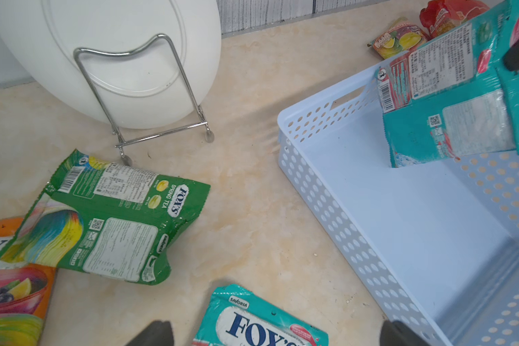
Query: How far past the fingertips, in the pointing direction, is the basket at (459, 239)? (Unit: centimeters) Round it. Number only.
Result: 19
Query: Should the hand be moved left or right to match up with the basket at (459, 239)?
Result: right
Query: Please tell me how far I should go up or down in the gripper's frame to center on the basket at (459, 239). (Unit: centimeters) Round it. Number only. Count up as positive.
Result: -10
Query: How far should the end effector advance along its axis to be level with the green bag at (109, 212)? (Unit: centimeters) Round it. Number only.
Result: 16
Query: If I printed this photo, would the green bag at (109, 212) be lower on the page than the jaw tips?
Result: no
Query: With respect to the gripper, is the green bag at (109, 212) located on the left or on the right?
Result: left
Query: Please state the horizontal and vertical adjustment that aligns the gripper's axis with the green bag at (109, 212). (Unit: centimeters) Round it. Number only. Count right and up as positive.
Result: (-18, -4)
